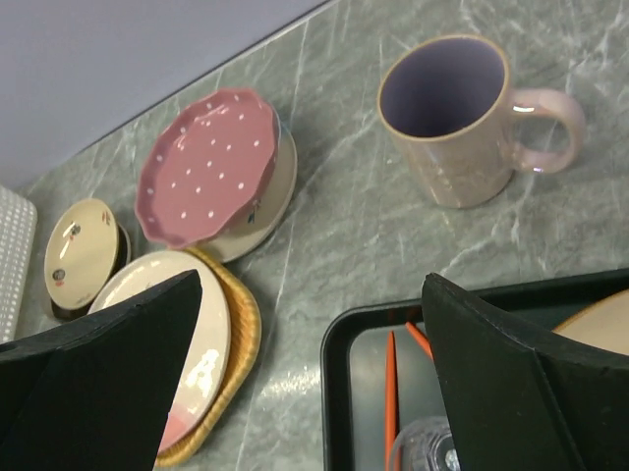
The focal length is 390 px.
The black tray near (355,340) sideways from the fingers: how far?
Right: 0.034 m
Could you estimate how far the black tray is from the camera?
Approximately 0.344 m
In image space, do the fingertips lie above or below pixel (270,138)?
Below
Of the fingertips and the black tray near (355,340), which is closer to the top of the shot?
The fingertips
